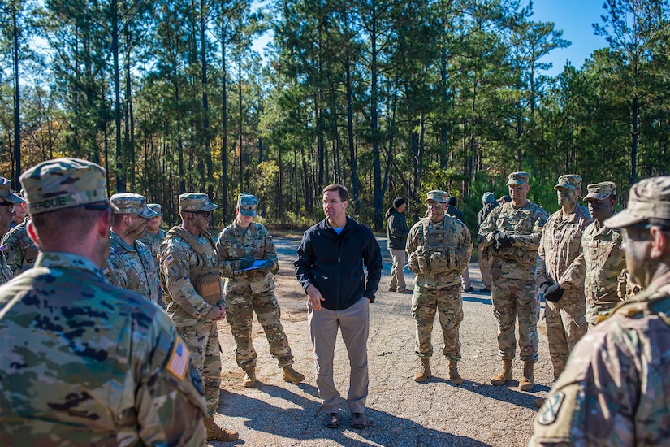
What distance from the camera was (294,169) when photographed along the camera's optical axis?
43656mm

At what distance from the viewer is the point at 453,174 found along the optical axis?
25.7 meters

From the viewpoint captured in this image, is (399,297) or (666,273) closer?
(666,273)

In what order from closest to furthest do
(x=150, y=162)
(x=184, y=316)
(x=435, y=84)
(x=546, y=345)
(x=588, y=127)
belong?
(x=184, y=316), (x=546, y=345), (x=435, y=84), (x=588, y=127), (x=150, y=162)

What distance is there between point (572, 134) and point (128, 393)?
1289 inches

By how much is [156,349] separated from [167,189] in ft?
116

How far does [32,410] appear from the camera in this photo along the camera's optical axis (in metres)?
1.58

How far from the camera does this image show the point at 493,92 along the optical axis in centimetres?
3197

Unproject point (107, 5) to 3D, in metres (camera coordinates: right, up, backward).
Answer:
(-11.67, 11.19, -26.06)

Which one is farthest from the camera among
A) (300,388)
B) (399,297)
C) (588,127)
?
(588,127)

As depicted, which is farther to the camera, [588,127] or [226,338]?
[588,127]

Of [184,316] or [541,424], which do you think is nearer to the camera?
[541,424]

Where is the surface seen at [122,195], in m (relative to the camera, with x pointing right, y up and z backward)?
(-1.71, 0.23, -4.08)

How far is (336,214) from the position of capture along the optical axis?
185 inches

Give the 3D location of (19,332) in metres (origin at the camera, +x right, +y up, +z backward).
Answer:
(-1.00, -0.34, -1.60)

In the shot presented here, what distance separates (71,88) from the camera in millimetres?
27109

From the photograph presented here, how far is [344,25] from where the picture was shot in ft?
77.3

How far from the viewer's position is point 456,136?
28969 mm

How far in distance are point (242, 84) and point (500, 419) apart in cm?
4111

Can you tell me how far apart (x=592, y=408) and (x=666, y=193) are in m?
0.74

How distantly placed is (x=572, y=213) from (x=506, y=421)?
216cm

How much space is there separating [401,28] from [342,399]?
798 inches

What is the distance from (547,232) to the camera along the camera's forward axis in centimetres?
541
